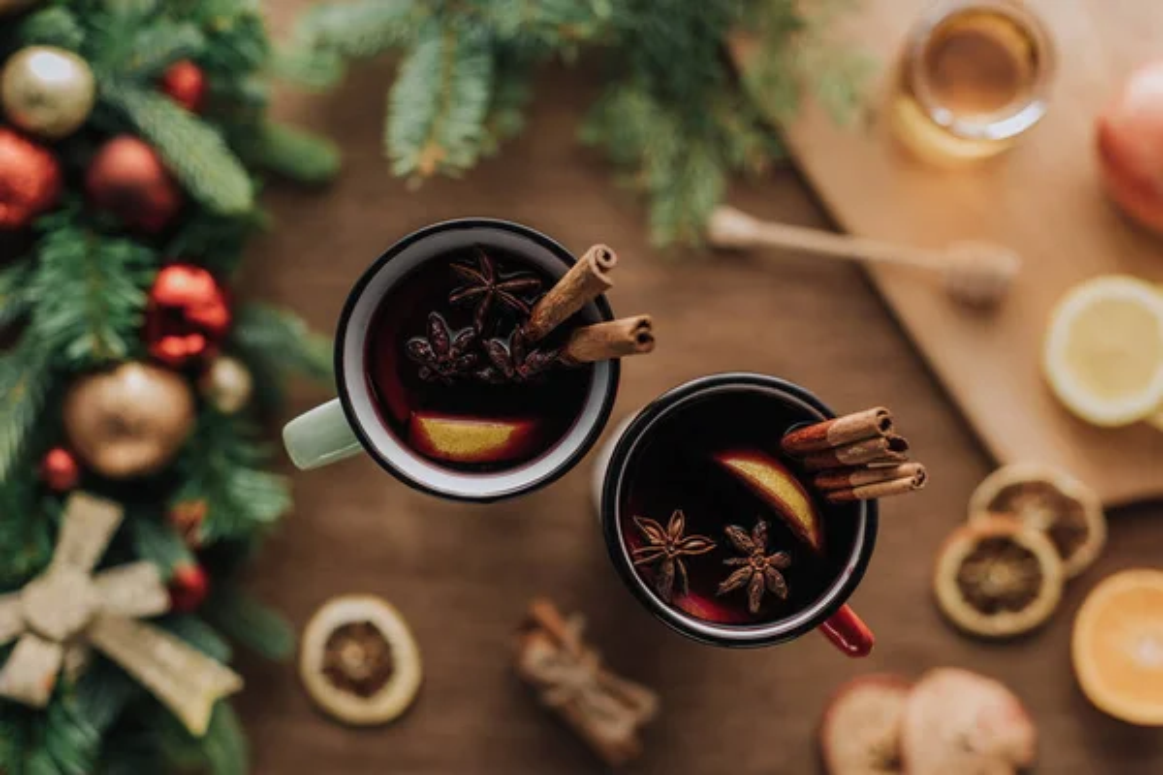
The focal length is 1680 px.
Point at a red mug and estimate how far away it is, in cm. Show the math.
Position in the image: (704, 628)
Opposite edges: (638, 413), (855, 655)
Apparent size = sqrt((855 - 638)**2 + (655 - 413)**2) = 325 px
Actual size ~ 10.7 cm
Depth = focal length * actual size / apparent size = 1680 * 10.7 / 325 = 55.3 cm
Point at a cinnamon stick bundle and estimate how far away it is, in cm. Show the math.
Position in the image: (582, 684)
Opposite edges: (526, 620), (640, 752)
Apparent size = sqrt((640 - 526)**2 + (752 - 620)**2) = 174 px
Actual size ~ 7.7 cm
Depth = focal length * actual size / apparent size = 1680 * 7.7 / 174 = 74.3 cm
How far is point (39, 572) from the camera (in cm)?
69.2
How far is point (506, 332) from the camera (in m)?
0.57
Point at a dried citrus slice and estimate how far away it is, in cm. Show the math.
Position in the image: (359, 661)
Opposite edges: (334, 599), (386, 721)
Apparent size = sqrt((386 - 334)**2 + (721 - 599)**2) = 133 px
Actual size ~ 5.9 cm
Depth = focal length * actual size / apparent size = 1680 * 5.9 / 133 = 74.5 cm
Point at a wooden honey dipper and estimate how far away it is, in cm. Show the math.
Position in the image: (948, 264)
Opposite edges: (708, 221), (1010, 276)
Apparent size = sqrt((1010 - 708)**2 + (276 - 221)**2) = 307 px
Actual size ~ 13.7 cm
Depth = focal length * actual size / apparent size = 1680 * 13.7 / 307 = 75.0 cm
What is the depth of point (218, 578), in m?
0.74
